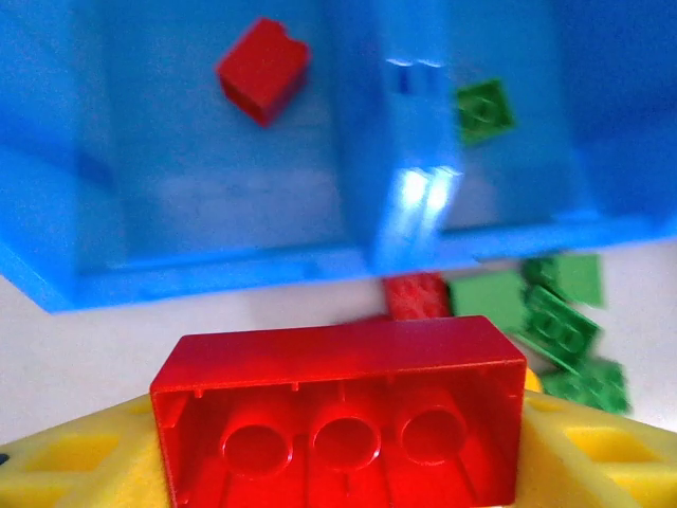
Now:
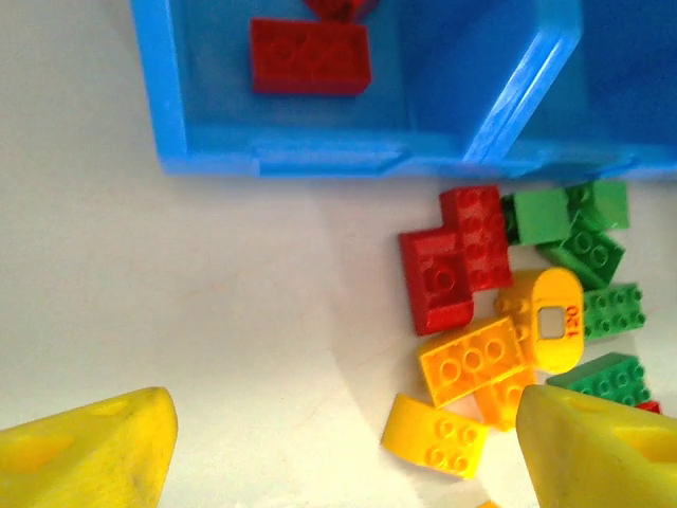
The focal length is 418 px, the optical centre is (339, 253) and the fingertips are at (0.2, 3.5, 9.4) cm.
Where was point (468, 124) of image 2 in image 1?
[370, 236]
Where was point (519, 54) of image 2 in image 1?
[390, 186]
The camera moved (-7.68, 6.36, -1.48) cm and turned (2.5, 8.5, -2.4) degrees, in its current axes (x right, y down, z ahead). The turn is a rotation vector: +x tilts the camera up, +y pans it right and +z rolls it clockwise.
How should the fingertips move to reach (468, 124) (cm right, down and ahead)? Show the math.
Match in image 1: (370, 236)
Lens distortion: small
Without the rotation = (370, 236) rotated by (-2.5, -8.5, 2.4) degrees = (308, 254)
Disparity in x = 308 − 468 = -160 px
Pixels from centre = 308 − 339 = -31 px
Depth = (focal length × move right − pixels from centre × move ahead) ÷ disparity = (418 × (-7.68) − (-31) × (-1.48)) ÷ (-160) = (-3210.24 − 45.88) ÷ (-160) = -3256.12 ÷ (-160) = 20.4 cm
Right of the camera = (x − centre x) × depth ÷ focal length = (468 − 339) × 20.4 ÷ 418 = 6.3 cm
Down from the camera = (y − centre y) × depth ÷ focal length = (124 − 253) × 20.4 ÷ 418 = -6.3 cm
From the fingertips = (right, down, depth) − fingertips = (6.3, -6.3, 20.4) − (0.2, 3.5, 9.4) = (6.1, -9.8, 11.0) cm
Is that point where the fingertips would close? no
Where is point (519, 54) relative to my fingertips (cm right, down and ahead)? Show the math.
Match in image 1: (390, 186)
Lens distortion: small
Without the rotation = (390, 186) rotated by (-2.5, -8.5, 2.4) degrees = (330, 206)
Disparity in x = 330 − 519 = -189 px
Pixels from centre = 330 − 339 = -9 px
Depth = (focal length × move right − pixels from centre × move ahead) ÷ disparity = (418 × (-7.68) − (-9) × (-1.48)) ÷ (-189) = (-3210.24 − 13.32) ÷ (-189) = -3223.56 ÷ (-189) = 17.1 cm
Right of the camera ≈ 7.5 cm
Down from the camera ≈ -8.2 cm
From the fingertips = (right, down, depth) − fingertips = (7.5, -8.2, 17.1) − (0.2, 3.5, 9.4) = (7.3, -11.7, 7.7) cm
Is that point where the fingertips would close? no
